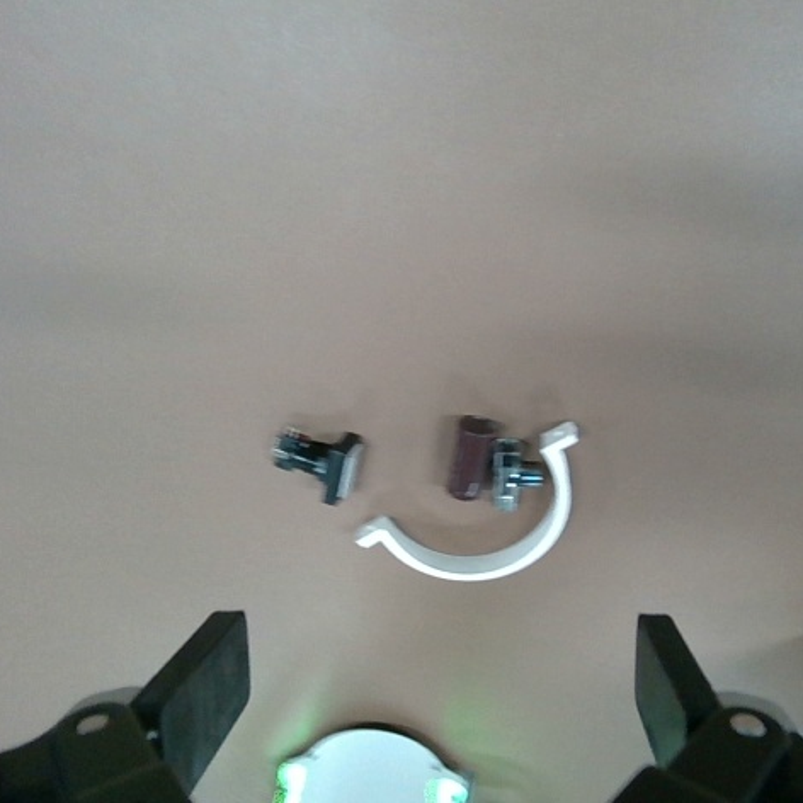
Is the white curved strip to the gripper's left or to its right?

Hmm, right.

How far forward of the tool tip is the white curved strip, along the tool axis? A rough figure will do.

Around 15 inches forward.

